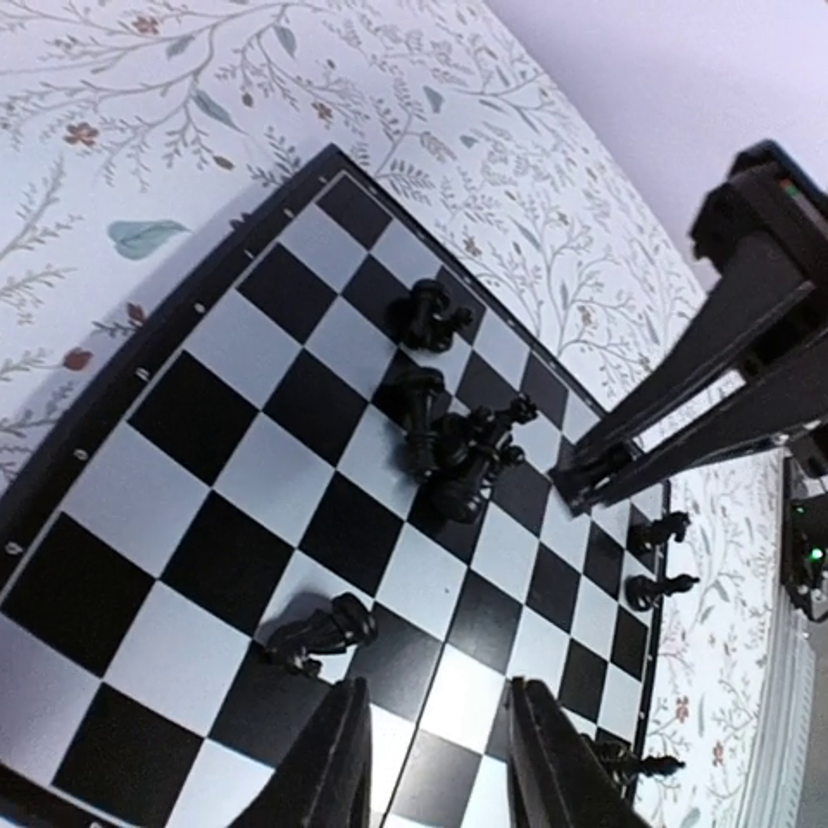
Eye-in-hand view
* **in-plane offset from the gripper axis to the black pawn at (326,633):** left 1.3 in, down 1.5 in
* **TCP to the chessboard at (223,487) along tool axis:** 2.9 in
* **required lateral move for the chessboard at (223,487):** left
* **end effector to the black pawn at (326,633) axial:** 2.0 in
